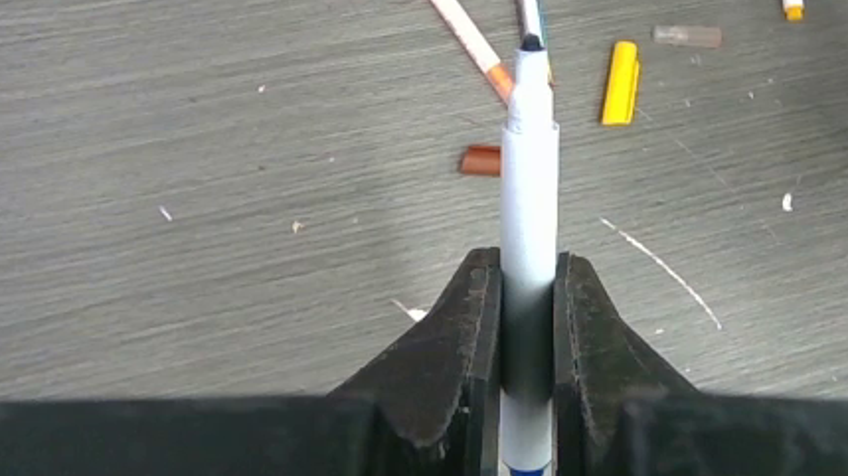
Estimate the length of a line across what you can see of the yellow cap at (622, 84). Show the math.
Actual span ≈ 4.1 cm
Edges: (616, 124), (630, 42)
Span in the image = √((630 − 616)² + (124 − 42)²) = 83 px
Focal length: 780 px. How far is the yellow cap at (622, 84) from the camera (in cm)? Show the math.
Distance = focal length × actual span / span in the image = 780 × 4.1 / 83 = 38.5 cm
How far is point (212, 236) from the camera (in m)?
0.343
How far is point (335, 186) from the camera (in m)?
0.354
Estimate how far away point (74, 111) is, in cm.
34.0
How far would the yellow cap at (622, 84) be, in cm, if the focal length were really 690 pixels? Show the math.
Distance = focal length × actual span / span in the image = 690 × 4.1 / 83 = 34.1 cm
